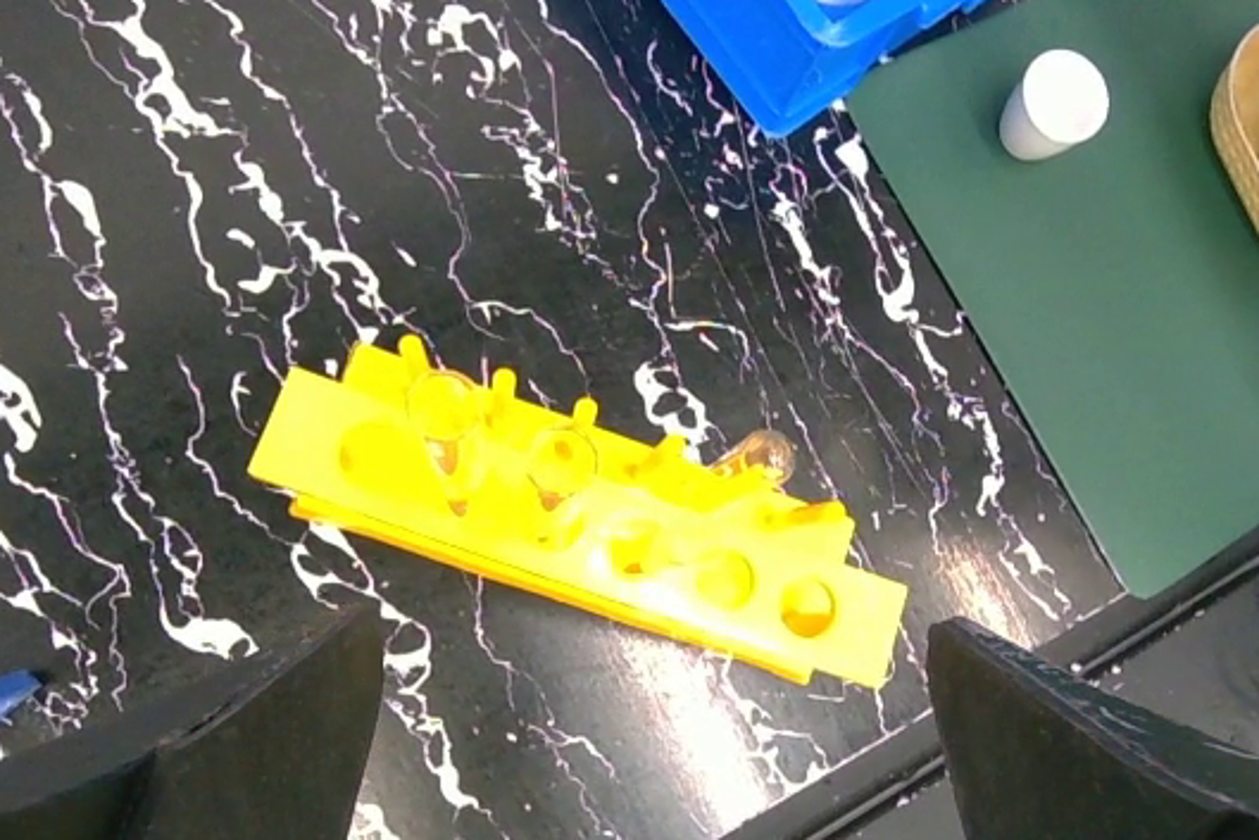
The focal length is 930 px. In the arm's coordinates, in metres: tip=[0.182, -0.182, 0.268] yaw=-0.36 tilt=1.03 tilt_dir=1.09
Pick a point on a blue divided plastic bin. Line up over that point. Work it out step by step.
Blue divided plastic bin: at (793, 17)
Spot straight below the gripper: (544, 648)
Gap right in the image ≈ 0.087 m
Gap up in the image ≈ 0.253 m
Image right, in the arm's axes = (cos(yaw), sin(yaw)) = (cos(-0.36), sin(-0.36)) = (0.936, -0.352)
Image up, in the arm's axes = (-sin(yaw), cos(yaw)) = (0.352, 0.936)
Move = gap right × image right + gap up × image up = 0.087 × (0.936, -0.352) + 0.253 × (0.352, 0.936) = (0.170, 0.206) m
Target = tip + move = (0.182, -0.182) + (0.170, 0.206) = (0.352, 0.024) m
Length of the move = √(0.170² + 0.206²) = 0.267 m
Already lined up (within 0.02 m)? 0.267 ≥ 0.02, so no
